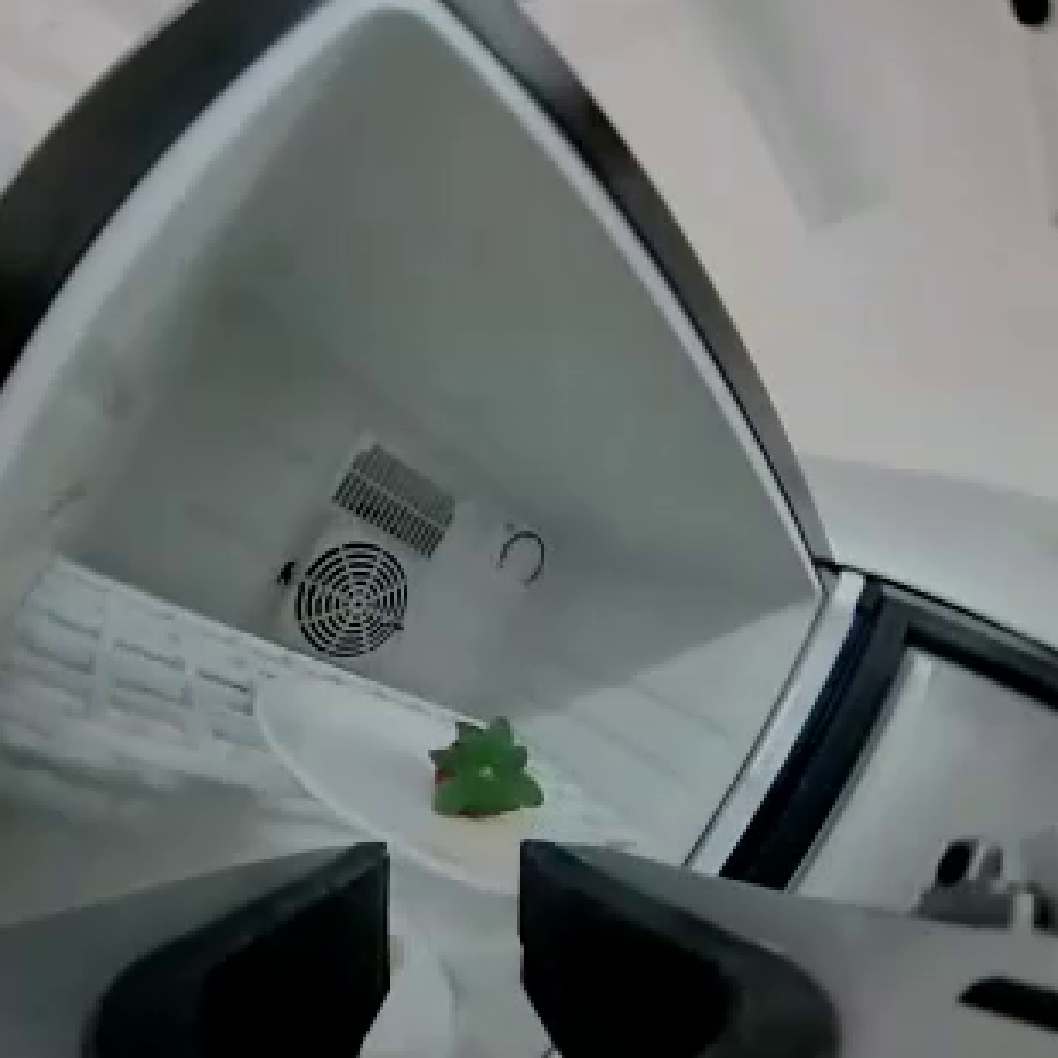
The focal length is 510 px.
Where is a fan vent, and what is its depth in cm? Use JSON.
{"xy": [354, 600], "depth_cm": 33.5}
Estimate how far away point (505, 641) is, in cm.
43.2
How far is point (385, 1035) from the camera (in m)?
0.280
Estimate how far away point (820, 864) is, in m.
0.241
